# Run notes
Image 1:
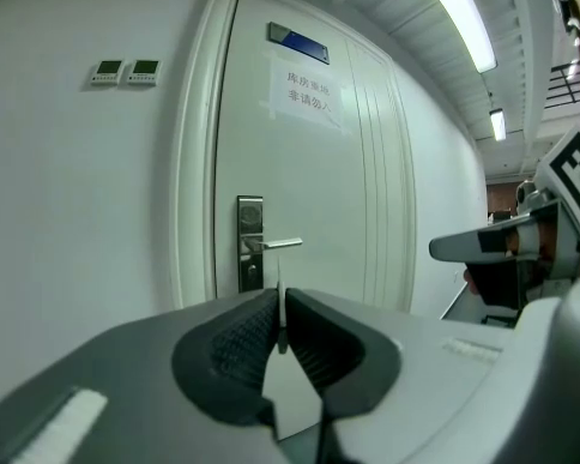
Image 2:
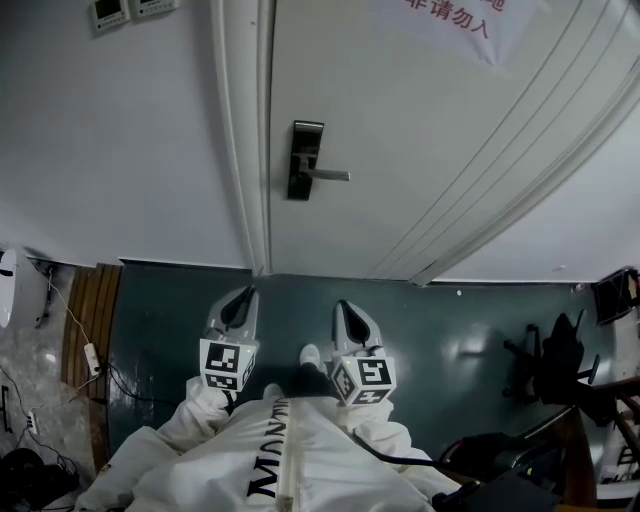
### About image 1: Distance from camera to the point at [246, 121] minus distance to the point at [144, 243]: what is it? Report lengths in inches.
3.1

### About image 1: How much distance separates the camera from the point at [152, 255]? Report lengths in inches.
14.3

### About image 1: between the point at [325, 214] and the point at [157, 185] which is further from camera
point at [325, 214]

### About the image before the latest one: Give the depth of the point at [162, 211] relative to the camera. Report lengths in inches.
14.3

